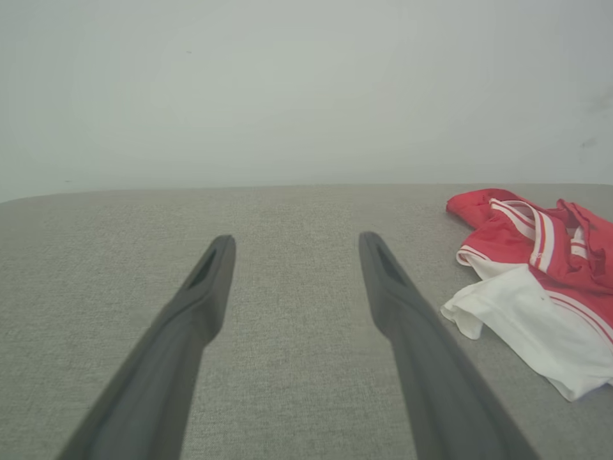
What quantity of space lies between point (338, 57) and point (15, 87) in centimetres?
53.7

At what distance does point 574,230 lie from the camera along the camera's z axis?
0.941 ft

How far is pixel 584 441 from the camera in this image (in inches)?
7.37

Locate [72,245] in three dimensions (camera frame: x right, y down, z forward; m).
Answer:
(-0.244, 0.016, 0.325)

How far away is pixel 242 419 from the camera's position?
7.63 inches

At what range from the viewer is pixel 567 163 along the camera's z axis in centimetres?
69.8

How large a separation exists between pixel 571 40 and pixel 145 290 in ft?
2.641

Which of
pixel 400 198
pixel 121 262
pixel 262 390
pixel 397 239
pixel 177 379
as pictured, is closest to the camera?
pixel 177 379

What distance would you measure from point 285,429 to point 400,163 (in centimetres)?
57.0

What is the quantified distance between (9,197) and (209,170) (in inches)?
15.60

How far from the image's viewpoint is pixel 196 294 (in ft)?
0.258

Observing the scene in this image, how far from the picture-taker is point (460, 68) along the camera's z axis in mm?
553

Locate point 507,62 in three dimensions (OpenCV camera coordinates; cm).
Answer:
(37.5, -31.3, 55.7)

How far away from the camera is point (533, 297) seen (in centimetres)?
22.4

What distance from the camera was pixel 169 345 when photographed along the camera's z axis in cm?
6.7

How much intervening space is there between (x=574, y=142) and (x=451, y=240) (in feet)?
1.927

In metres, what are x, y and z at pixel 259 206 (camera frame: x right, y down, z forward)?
(-0.060, -0.031, 0.401)

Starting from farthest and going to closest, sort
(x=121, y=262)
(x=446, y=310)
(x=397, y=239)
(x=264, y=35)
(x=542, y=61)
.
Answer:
1. (x=542, y=61)
2. (x=264, y=35)
3. (x=397, y=239)
4. (x=121, y=262)
5. (x=446, y=310)

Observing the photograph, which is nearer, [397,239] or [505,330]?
[505,330]

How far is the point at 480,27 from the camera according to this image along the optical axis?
517 millimetres

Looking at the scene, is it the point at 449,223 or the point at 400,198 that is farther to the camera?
the point at 400,198

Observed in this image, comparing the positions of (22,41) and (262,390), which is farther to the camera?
(22,41)

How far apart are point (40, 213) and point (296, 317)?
0.362 metres
